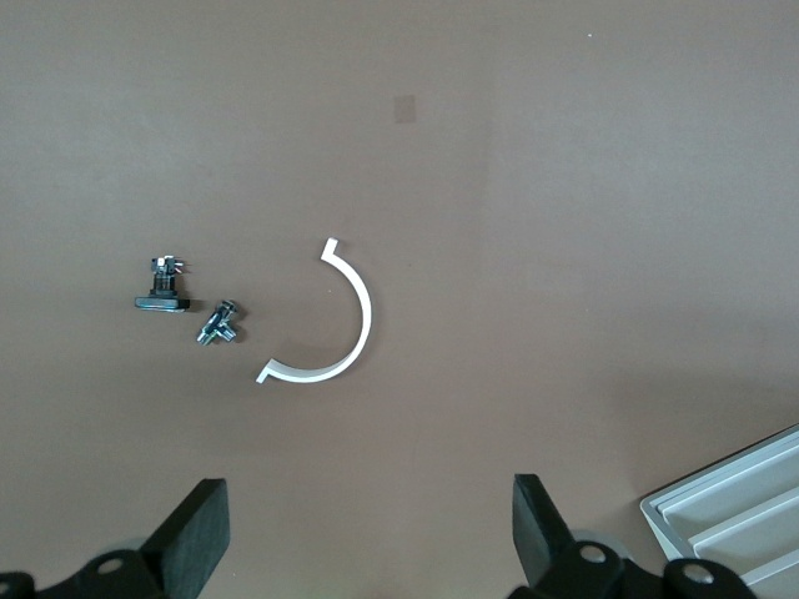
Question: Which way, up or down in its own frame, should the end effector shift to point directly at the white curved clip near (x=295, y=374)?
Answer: Down.

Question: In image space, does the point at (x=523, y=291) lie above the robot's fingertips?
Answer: Yes.

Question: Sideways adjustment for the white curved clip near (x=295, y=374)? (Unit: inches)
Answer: 4.8 in to the left.

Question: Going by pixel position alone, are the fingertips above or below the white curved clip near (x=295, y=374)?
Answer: Below.

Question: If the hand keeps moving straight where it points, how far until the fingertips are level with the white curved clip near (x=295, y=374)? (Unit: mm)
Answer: 423 mm.

